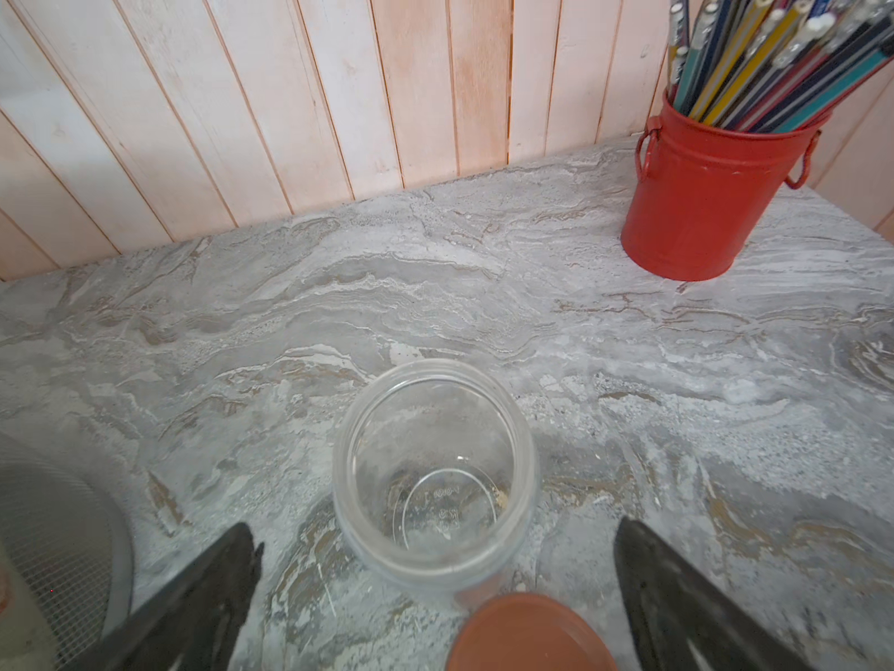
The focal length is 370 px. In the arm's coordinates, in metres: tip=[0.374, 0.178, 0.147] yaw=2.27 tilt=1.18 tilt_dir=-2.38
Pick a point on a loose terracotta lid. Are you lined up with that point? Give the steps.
Loose terracotta lid: at (530, 637)
Going straight down, the gripper lands at: (460, 579)
Gap right in the picture ~ 0.026 m
Gap up in the picture ~ -0.010 m
Picture right, in the arm's axes = (cos(yaw), sin(yaw)) = (cos(2.27), sin(2.27)) = (-0.644, 0.765)
Picture up, in the arm's axes = (-sin(yaw), cos(yaw)) = (-0.765, -0.644)
Move = gap right * picture right + gap up * picture up = 0.026 * (-0.644, 0.765) + (-0.010) * (-0.765, -0.644) = (-0.009, 0.026) m
Target = tip + move = (0.374, 0.178) + (-0.009, 0.026) = (0.365, 0.204) m
Length of the move = sqrt((-0.009)**2 + 0.026**2) = 0.028 m
Lined up (within 0.02 m)? 0.028 >= 0.02, so no
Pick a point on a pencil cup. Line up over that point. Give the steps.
Pencil cup: at (691, 196)
Going straight down, the gripper lands at: (460, 579)
Gap right in the picture ~ 0.170 m
Gap up in the picture ~ 0.221 m
Picture right, in the arm's axes = (cos(yaw), sin(yaw)) = (cos(2.27), sin(2.27)) = (-0.644, 0.765)
Picture up, in the arm's axes = (-sin(yaw), cos(yaw)) = (-0.765, -0.644)
Move = gap right * picture right + gap up * picture up = 0.170 * (-0.644, 0.765) + 0.221 * (-0.765, -0.644) = (-0.279, -0.012) m
Target = tip + move = (0.374, 0.178) + (-0.279, -0.012) = (0.095, 0.166) m
Length of the move = sqrt((-0.279)**2 + (-0.012)**2) = 0.279 m
Lined up before the move (within 0.02 m)? 0.279 >= 0.02, so no
